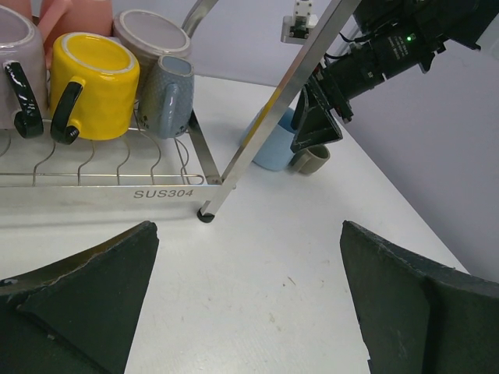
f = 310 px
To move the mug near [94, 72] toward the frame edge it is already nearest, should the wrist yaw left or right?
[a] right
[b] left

a

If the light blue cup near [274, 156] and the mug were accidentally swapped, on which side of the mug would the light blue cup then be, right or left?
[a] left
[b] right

a

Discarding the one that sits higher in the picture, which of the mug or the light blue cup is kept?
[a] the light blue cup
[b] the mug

a

